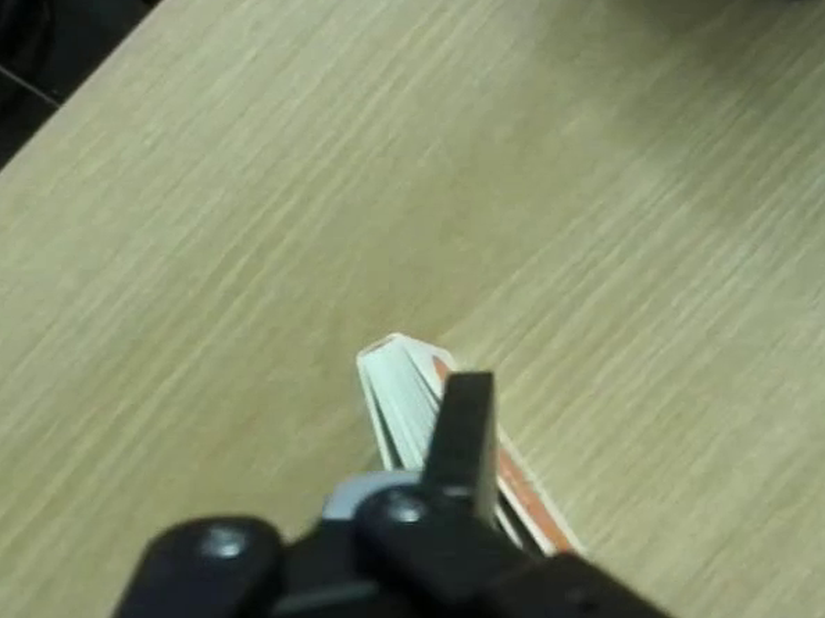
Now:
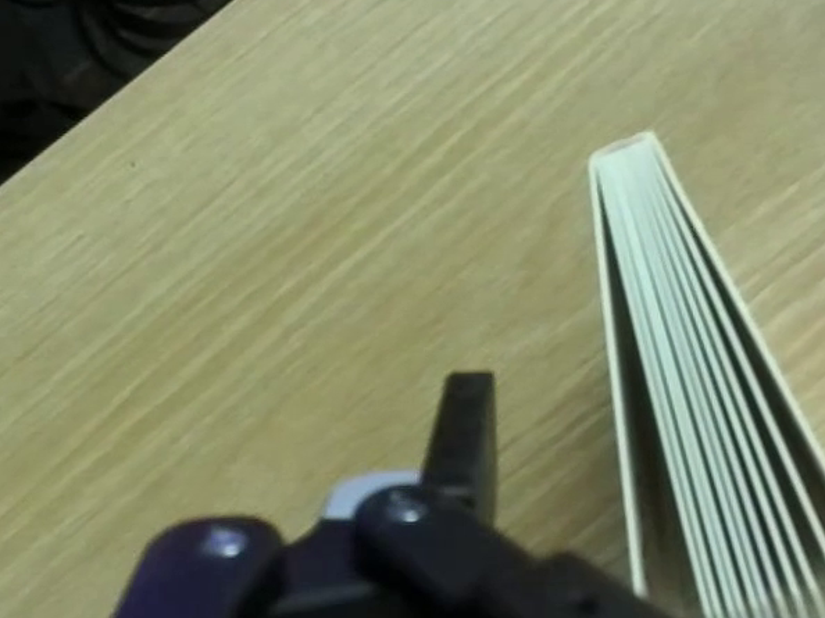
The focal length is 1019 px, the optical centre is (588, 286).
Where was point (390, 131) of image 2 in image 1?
[185, 262]
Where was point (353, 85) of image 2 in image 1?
[144, 226]
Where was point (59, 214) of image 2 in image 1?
out of view
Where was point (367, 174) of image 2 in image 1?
[172, 302]
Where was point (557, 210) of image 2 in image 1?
[337, 312]
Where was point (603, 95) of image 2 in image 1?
[359, 212]
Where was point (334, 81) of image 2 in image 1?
[125, 224]
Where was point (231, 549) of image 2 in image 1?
on the gripper
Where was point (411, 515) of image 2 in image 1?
on the gripper
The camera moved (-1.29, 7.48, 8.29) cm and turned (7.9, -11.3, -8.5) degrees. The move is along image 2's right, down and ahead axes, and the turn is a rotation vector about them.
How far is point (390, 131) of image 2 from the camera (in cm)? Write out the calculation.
In image 1: (185, 262)
Lens distortion: small
Corrected for the turn = (185, 262) rotated by (-7.9, 11.3, 8.5) degrees = (399, 358)
Disparity in y = 358 - 131 = 227 px
Pixels from centre = 358 - 286 = 72 px
Depth = (focal length * move down - pixels from centre * move ahead) / disparity = (1019 * 7.48 - 72 * 8.29) / 227 = (7622.12 - 596.88) / 227 = 7025.24 / 227 = 30.9 cm
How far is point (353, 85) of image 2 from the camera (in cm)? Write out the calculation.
In image 1: (144, 226)
Lens distortion: small
Corrected for the turn = (144, 226) rotated by (-7.9, 11.3, 8.5) degrees = (370, 319)
Disparity in y = 319 - 85 = 234 px
Pixels from centre = 319 - 286 = 33 px
Depth = (focal length * move down - pixels from centre * move ahead) / disparity = (1019 * 7.48 - 33 * 8.29) / 234 = (7622.12 - 273.57) / 234 = 7348.55 / 234 = 31.4 cm
